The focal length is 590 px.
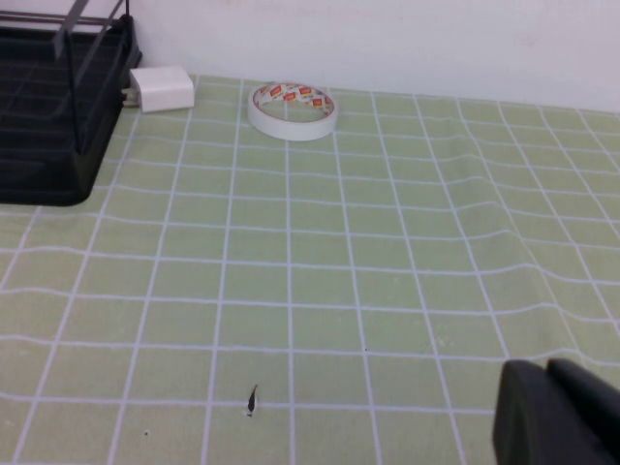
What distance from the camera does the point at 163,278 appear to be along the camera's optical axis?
42.7cm

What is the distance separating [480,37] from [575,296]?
355 millimetres

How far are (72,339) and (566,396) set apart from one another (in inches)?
13.45

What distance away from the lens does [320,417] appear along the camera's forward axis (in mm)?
358

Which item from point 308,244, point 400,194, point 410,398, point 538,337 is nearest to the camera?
point 410,398

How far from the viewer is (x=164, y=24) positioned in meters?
0.662

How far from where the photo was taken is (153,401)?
0.352 m

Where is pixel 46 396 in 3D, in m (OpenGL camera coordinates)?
(-0.152, -0.088, -0.346)

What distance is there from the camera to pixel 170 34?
2.195ft

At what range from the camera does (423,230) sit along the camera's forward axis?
0.506 m

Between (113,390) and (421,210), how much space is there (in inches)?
11.89

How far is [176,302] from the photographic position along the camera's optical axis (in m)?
0.411

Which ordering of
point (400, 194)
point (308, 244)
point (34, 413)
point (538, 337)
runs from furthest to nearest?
point (400, 194), point (308, 244), point (538, 337), point (34, 413)

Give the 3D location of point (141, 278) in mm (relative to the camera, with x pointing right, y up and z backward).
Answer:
(-119, -24, -425)

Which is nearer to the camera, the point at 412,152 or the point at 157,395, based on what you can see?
the point at 157,395

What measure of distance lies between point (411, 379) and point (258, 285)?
128 millimetres

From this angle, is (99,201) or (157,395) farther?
(99,201)

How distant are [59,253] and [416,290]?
266 millimetres

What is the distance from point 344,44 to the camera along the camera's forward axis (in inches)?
26.83

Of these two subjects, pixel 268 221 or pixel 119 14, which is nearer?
pixel 268 221

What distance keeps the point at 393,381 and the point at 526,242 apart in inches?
7.96

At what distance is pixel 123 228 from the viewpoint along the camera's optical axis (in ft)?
1.514

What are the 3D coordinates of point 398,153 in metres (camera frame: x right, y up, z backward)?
(0.092, 0.093, -0.595)
